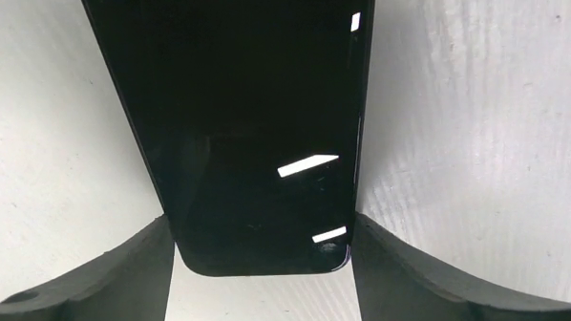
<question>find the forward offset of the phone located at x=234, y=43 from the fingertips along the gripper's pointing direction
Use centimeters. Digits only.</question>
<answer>0.8</answer>
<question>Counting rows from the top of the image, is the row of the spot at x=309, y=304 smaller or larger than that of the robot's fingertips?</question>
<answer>larger</answer>
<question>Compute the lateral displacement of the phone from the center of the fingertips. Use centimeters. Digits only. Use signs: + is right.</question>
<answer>-0.7</answer>
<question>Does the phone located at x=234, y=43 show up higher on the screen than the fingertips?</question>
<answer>yes</answer>
